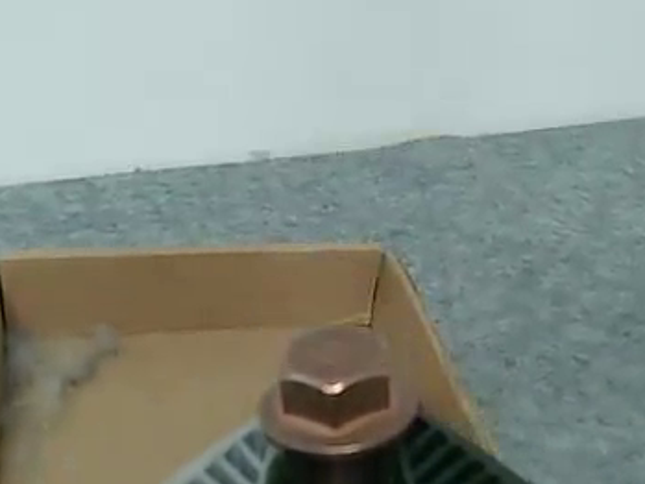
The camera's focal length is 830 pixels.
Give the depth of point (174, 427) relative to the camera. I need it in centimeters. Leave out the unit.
34

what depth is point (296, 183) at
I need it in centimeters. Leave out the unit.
51

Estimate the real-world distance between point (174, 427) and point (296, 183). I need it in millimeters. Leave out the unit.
208

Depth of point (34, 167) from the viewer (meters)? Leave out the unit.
0.50

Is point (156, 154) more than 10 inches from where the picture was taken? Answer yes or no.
yes

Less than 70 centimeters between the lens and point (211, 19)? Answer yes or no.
yes

